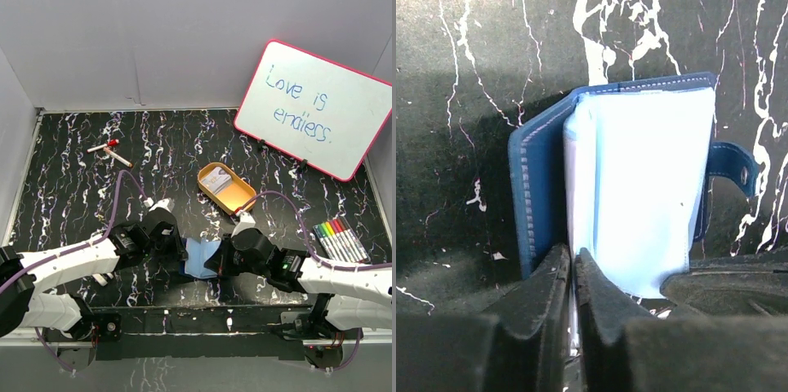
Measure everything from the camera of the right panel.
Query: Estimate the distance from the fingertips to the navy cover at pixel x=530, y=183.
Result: 3.7 cm
